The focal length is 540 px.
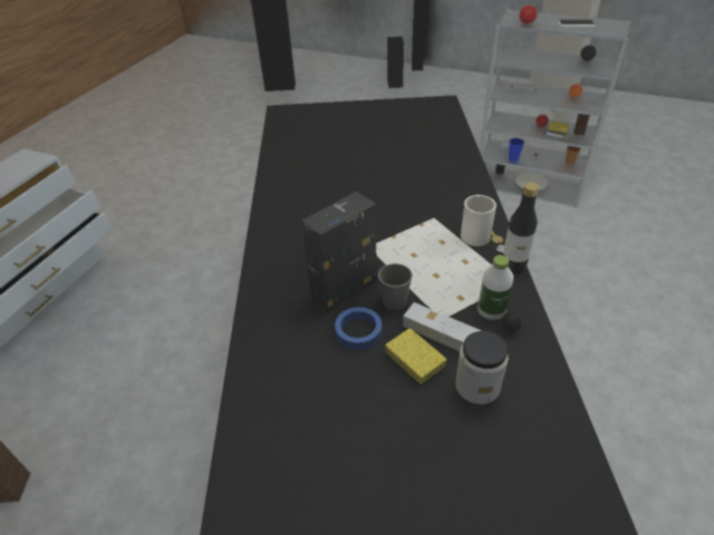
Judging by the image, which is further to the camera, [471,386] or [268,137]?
[268,137]

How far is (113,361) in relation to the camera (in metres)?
2.136

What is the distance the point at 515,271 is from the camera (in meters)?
1.287

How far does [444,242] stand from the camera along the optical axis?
1387 millimetres

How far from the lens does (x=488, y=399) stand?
102.2 cm

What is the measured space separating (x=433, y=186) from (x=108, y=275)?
1.674 metres

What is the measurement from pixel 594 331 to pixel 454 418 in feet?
4.521

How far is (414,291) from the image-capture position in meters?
1.262

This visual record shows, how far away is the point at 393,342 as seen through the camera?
1.114 metres

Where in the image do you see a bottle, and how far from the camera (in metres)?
[495,289], 1.129 metres

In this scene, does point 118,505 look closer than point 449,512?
No

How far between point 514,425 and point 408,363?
225mm

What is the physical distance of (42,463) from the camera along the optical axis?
183.0cm

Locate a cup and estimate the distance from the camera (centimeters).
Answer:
(395,276), 122.9 centimeters

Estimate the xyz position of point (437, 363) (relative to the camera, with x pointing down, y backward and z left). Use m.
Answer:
(0.190, -1.071, -0.159)

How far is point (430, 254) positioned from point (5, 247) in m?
1.760

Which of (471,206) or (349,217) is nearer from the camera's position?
(349,217)

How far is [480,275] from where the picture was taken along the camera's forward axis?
129.3cm

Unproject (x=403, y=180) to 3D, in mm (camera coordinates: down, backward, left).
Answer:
(-258, -1600, -136)
